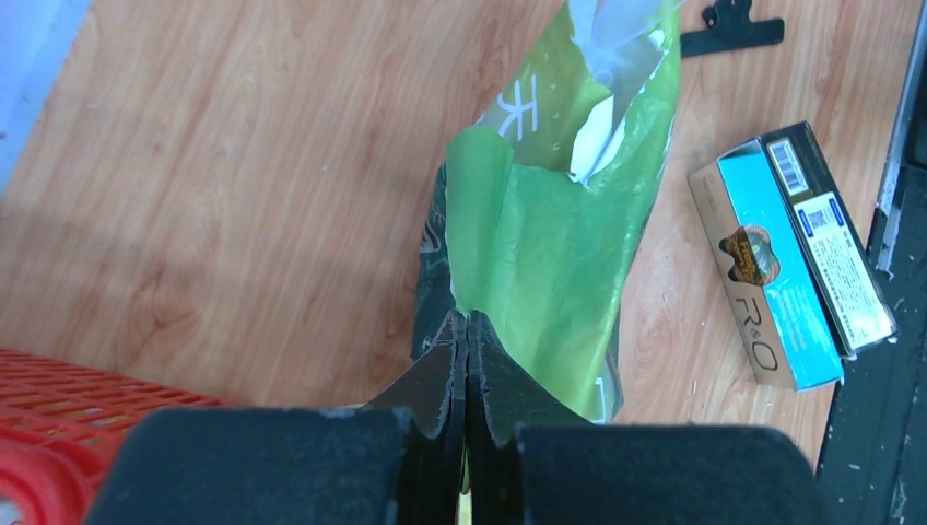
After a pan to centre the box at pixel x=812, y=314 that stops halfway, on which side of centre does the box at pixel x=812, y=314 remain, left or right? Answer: Right
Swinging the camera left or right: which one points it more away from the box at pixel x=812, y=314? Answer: Left
